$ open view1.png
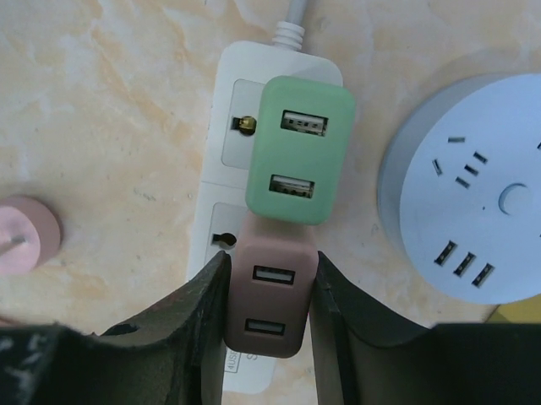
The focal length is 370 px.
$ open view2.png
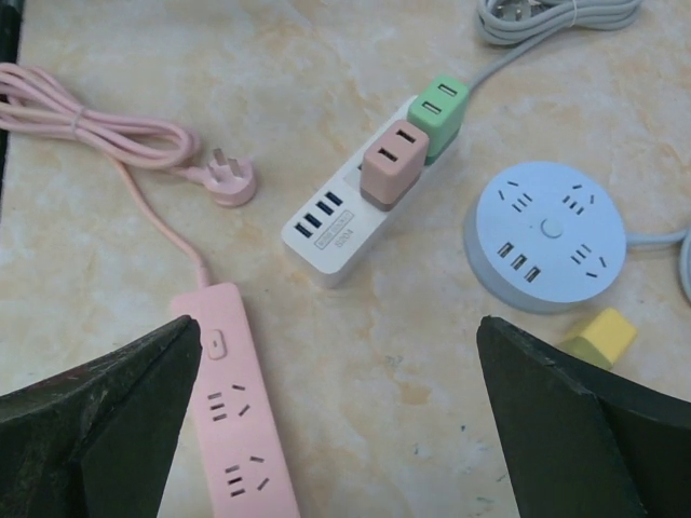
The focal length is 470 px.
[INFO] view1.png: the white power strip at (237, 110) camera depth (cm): 14.5
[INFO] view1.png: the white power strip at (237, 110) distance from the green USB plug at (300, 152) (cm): 5.0
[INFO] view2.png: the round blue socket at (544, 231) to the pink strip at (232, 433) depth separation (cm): 5.1
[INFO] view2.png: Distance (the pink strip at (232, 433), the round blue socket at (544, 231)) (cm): 24.1
